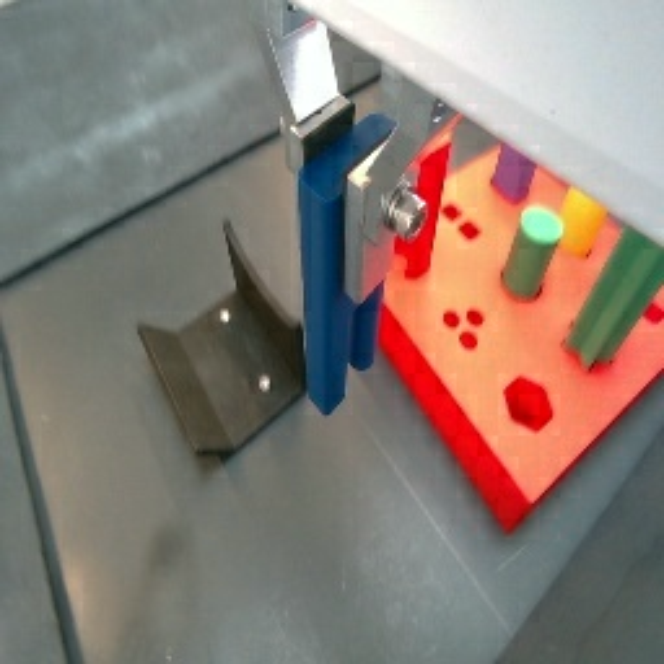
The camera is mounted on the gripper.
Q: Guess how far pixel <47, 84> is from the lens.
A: It's 18.0 inches away.
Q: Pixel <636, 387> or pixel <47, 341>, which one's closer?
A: The nearer one is pixel <636, 387>.
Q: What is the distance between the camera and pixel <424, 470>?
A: Approximately 13.1 inches.
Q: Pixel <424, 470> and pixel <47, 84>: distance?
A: My estimate is 20.2 inches.
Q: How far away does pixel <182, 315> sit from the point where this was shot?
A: 16.5 inches from the camera.
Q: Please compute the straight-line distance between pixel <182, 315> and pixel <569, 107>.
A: I get 15.9 inches.
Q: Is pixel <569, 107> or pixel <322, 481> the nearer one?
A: Pixel <569, 107> sits closer.
